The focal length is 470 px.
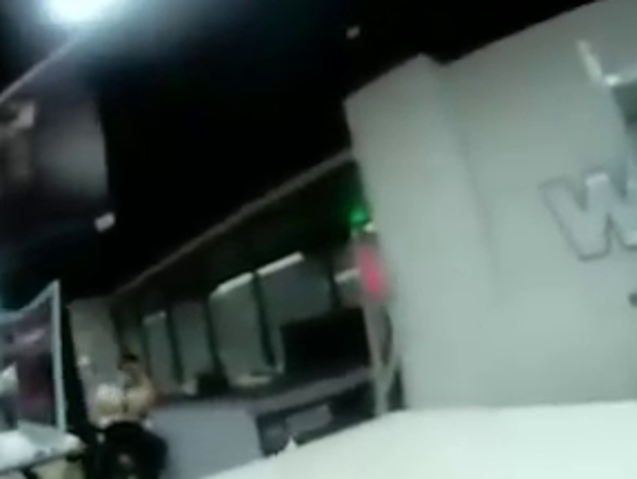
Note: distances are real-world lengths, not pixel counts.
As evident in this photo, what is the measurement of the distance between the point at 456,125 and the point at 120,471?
2.986 metres

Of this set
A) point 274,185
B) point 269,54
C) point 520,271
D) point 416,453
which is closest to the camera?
point 416,453

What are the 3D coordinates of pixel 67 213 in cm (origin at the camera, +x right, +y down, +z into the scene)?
(-36.0, -5.3, 62.2)

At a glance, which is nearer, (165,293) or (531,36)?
(531,36)

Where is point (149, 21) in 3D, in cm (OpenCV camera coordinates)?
(-80.8, -121.6, 221.0)

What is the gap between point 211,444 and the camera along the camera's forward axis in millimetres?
2288

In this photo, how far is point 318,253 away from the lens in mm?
3492

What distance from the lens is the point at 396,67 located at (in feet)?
9.604

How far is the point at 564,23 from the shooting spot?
7.404 feet

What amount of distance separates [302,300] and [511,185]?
5.925 feet

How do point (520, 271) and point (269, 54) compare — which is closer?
point (520, 271)

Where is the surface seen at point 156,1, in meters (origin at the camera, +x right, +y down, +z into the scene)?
(-0.736, -1.276, 2.102)

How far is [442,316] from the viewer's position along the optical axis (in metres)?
2.623

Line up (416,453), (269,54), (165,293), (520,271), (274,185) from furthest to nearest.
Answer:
(165,293)
(274,185)
(269,54)
(520,271)
(416,453)

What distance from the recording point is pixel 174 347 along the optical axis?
4.347m

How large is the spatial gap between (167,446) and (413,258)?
188.5 cm

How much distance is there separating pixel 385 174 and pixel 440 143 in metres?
0.421

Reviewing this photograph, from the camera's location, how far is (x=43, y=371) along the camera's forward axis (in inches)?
25.08

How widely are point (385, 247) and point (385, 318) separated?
43.4 cm

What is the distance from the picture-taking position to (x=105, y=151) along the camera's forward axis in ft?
2.019

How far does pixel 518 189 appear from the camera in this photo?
7.918ft

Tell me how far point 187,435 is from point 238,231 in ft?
6.630

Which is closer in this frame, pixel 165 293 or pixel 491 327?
pixel 491 327
